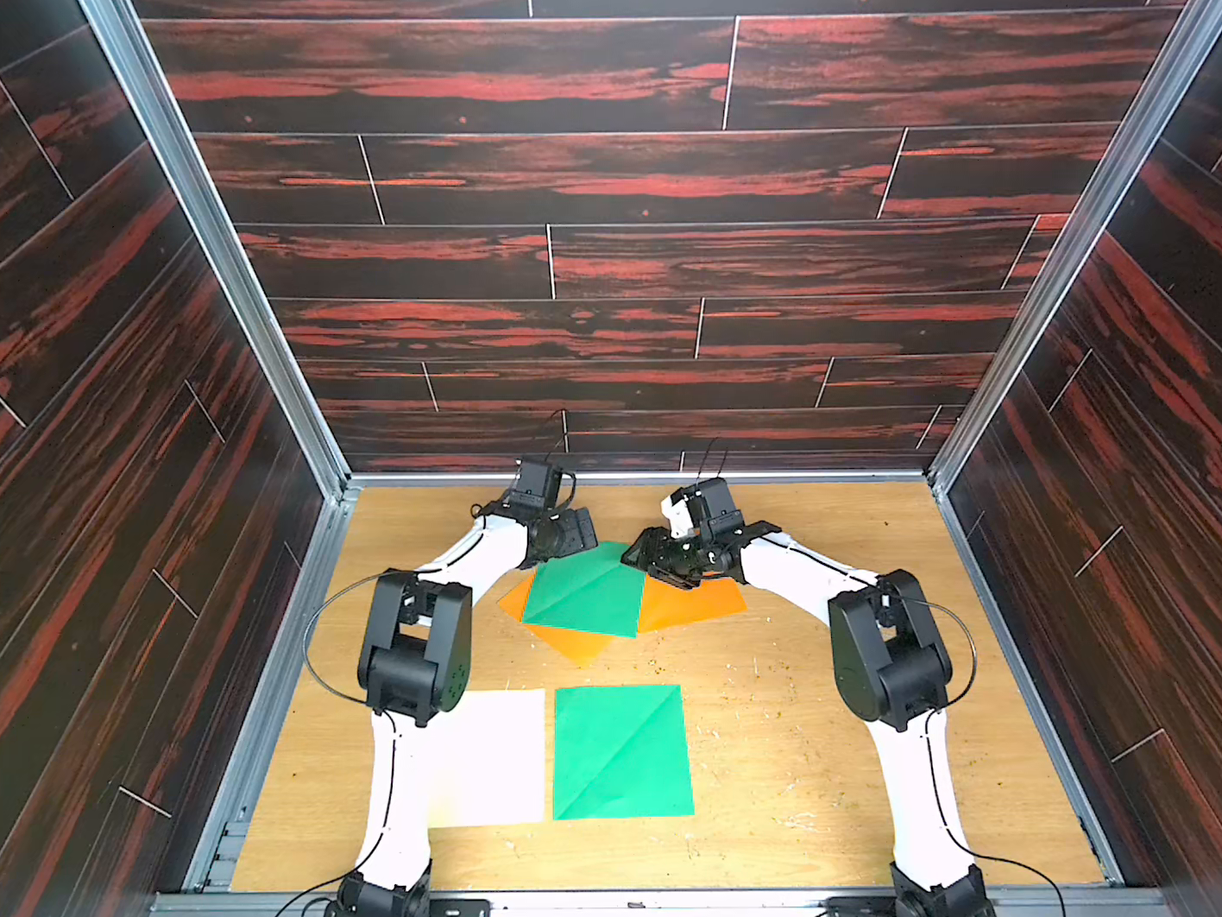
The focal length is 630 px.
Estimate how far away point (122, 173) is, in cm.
72.7
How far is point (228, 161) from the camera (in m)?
0.819
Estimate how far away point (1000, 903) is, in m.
0.781
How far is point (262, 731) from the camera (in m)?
0.947
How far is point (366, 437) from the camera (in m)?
1.191
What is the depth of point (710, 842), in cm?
82.3
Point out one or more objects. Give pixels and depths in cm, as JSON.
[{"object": "aluminium left base rail", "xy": [214, 868], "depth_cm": 82.2}]
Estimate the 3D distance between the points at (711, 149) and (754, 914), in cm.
95.1
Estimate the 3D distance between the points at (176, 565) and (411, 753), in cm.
45.5
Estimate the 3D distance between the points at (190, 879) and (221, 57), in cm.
101.7
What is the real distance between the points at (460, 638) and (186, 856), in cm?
57.8
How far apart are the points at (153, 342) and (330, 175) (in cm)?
30.8
